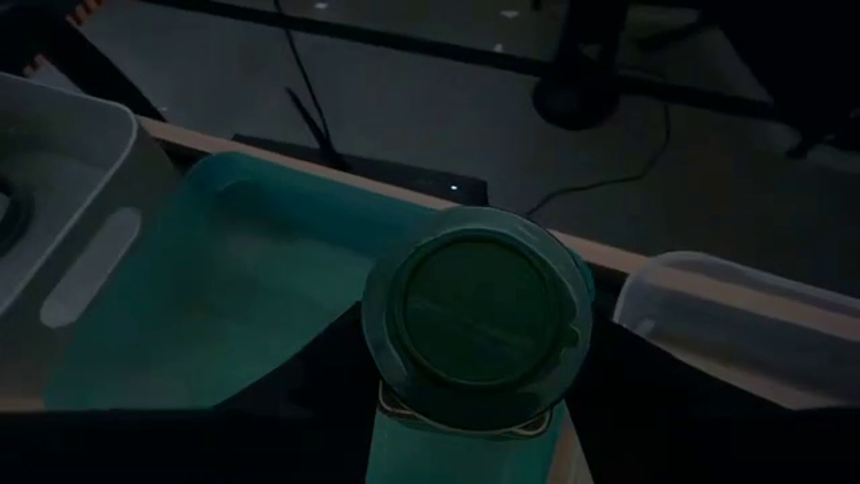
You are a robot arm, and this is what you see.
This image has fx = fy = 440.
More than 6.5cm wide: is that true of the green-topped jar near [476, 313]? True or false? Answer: false
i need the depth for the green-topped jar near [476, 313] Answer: about 8.5cm
